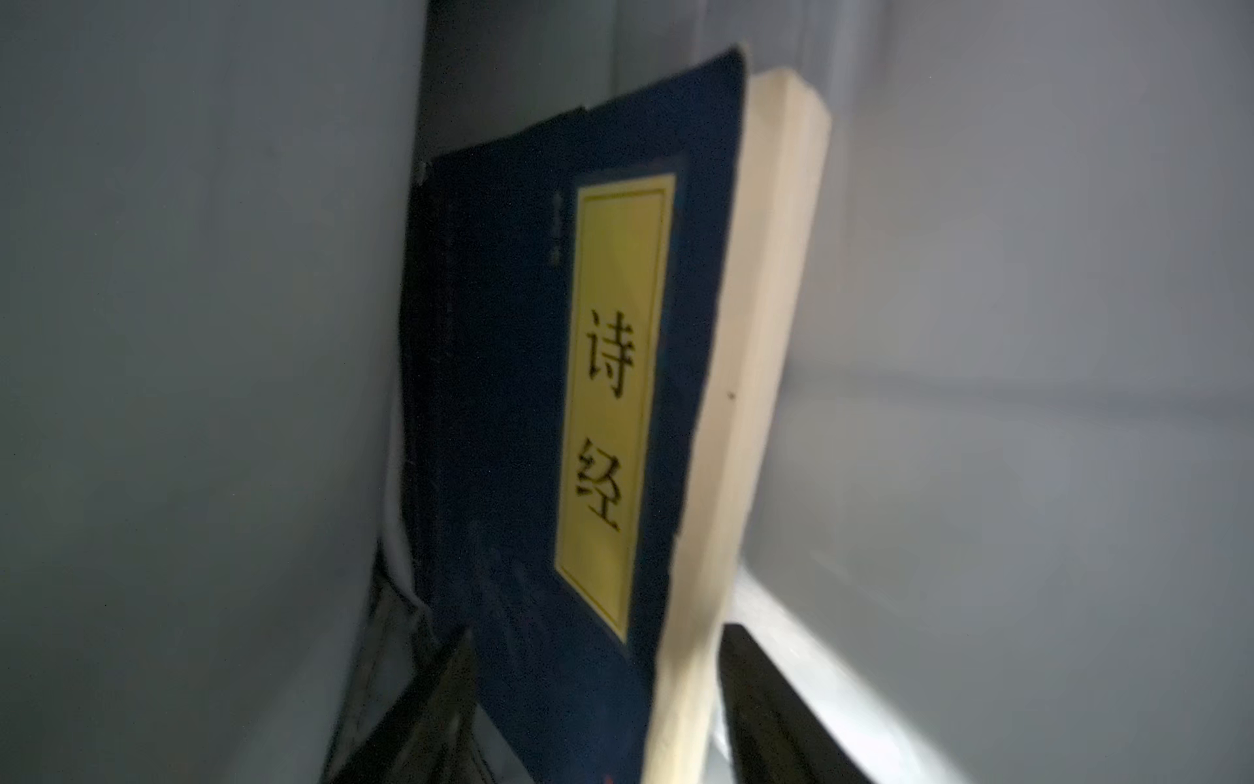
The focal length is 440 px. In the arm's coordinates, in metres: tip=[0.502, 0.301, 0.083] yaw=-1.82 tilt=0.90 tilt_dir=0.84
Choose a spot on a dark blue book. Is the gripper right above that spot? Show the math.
Dark blue book: at (563, 265)
Spot straight below the gripper: (658, 618)
Error right in the image: about -0.033 m
Error up in the image: about 0.080 m
Image right, in the arm's axes = (cos(yaw), sin(yaw)) = (cos(-1.82), sin(-1.82)) = (-0.247, -0.969)
Image up, in the arm's axes = (-sin(yaw), cos(yaw)) = (0.969, -0.247)
Move = error right * image right + error up * image up = -0.033 * (-0.247, -0.969) + 0.080 * (0.969, -0.247) = (0.086, 0.012) m
Target = tip + move = (0.502, 0.301) + (0.086, 0.012) = (0.588, 0.313) m
Length of the move = sqrt(0.086^2 + 0.012^2) = 0.087 m
Lined up (within 0.02 m)? 0.087 >= 0.02, so no
